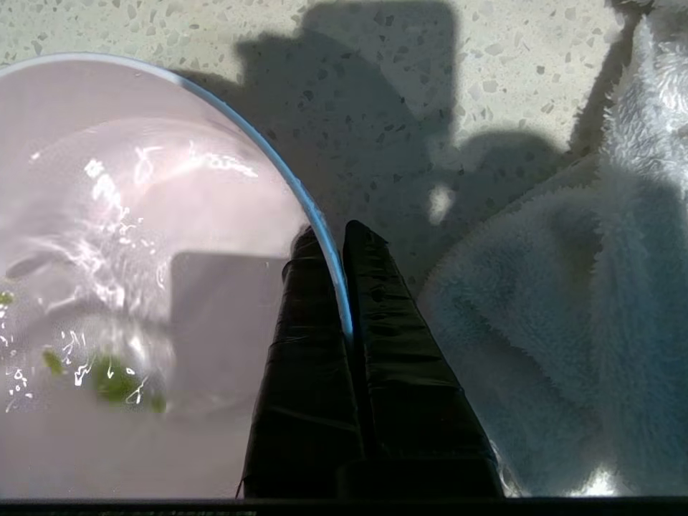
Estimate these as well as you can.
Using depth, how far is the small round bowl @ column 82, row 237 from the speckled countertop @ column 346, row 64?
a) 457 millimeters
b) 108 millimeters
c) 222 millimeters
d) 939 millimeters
b
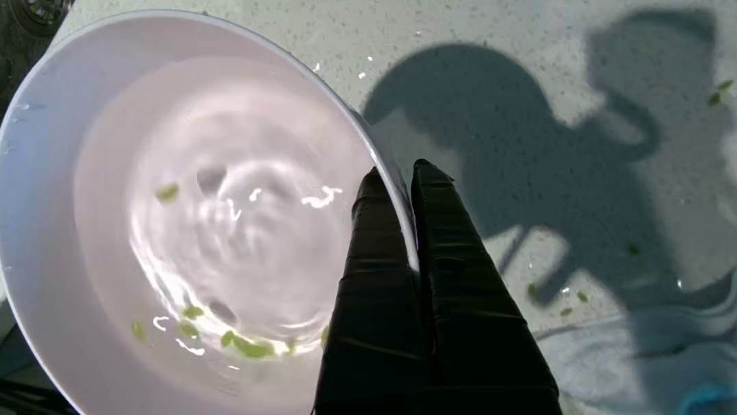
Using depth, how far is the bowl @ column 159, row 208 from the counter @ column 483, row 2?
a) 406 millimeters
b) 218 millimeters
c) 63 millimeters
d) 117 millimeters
b
